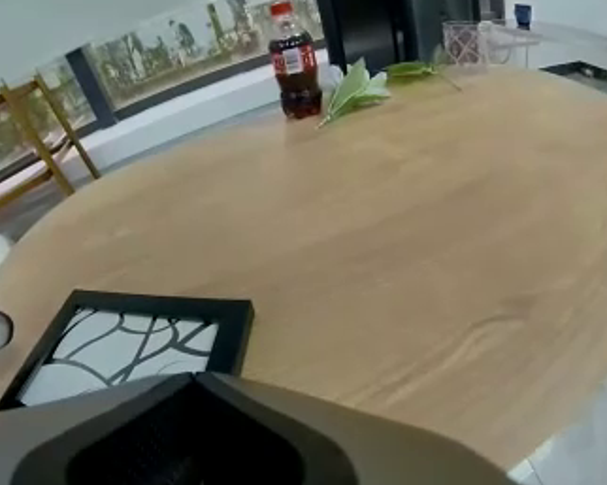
The red label closer than 700 millimeters to the lens? (yes/no)

yes

Judging by depth only, is the spot at pixel (191, 225) nearer to the viewer than the spot at pixel (295, 365)? (yes/no)

no

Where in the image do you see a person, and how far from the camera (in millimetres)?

I don't see a person.

What's the length of the vector from the spot at pixel (119, 317) to the spot at pixel (404, 17)? A rough figure will do.

~931 millimeters

